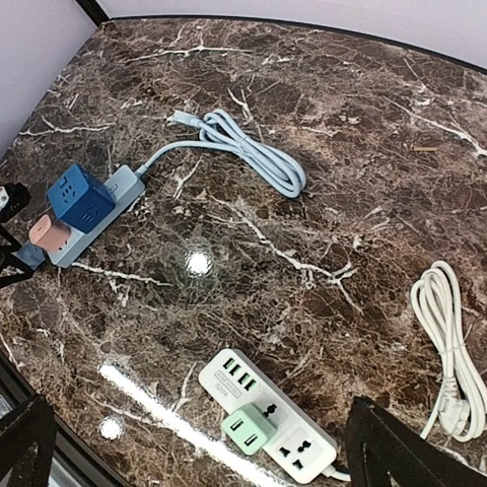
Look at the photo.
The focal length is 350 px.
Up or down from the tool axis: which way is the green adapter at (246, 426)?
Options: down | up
down
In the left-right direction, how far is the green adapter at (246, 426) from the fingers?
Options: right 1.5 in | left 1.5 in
right 1.5 in
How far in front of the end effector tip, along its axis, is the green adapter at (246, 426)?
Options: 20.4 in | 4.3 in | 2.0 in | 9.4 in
4.3 in
